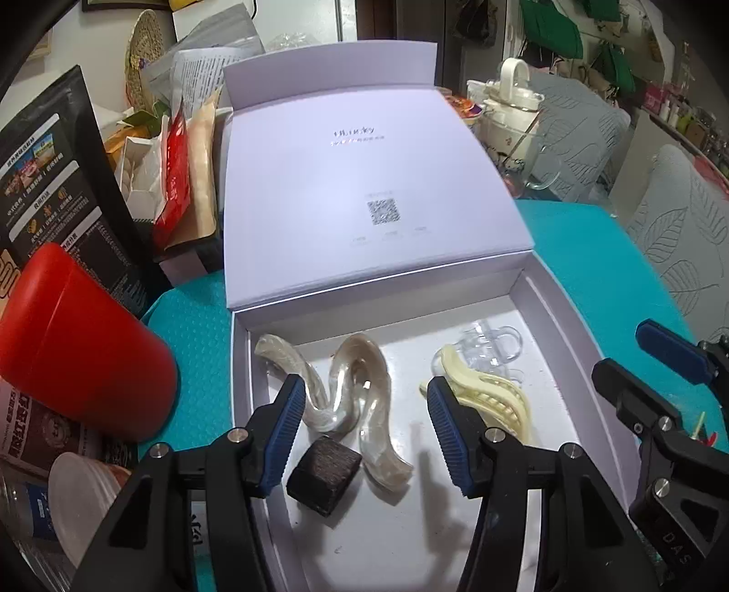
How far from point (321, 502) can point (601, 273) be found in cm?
34.6

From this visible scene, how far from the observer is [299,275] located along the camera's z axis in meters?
0.166

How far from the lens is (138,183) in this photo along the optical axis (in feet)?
0.583

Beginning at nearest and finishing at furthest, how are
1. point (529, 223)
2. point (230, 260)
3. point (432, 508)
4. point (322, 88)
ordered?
1. point (432, 508)
2. point (230, 260)
3. point (322, 88)
4. point (529, 223)

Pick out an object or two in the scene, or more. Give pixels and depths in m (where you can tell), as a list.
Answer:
- red canister (82, 346)
- dark cube (325, 474): 0.121 m

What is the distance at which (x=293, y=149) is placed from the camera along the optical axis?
19.5cm

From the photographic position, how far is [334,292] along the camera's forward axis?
0.557 ft

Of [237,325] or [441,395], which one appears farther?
[237,325]

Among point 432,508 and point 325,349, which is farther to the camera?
point 325,349

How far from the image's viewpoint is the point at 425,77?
8.90 inches

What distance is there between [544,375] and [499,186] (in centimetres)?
15.5

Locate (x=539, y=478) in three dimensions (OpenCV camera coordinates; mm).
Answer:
(52, 50, 59)

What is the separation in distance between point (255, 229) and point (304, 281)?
0.176 feet

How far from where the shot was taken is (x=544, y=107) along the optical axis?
464mm

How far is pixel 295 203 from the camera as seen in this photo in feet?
0.591

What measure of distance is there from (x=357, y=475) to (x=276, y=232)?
16.5 cm

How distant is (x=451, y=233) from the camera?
178mm

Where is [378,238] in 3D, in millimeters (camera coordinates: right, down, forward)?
(10, -44, 174)
